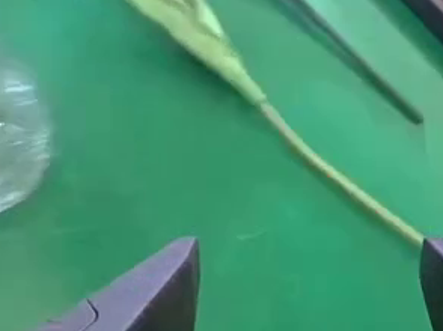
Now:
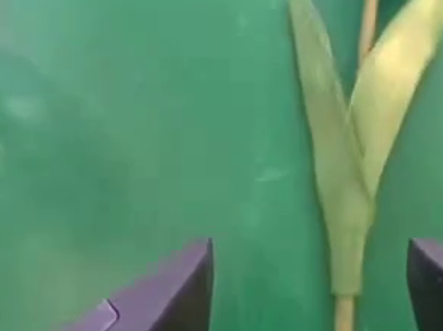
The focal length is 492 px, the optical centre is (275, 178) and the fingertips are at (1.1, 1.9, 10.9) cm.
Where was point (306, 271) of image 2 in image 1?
[273, 311]
